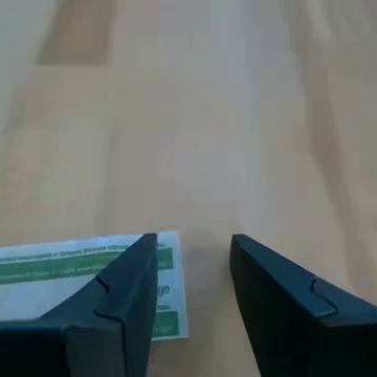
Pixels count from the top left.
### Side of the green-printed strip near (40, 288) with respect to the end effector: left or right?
left

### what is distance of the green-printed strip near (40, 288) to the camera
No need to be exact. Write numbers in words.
ninety-seven millimetres

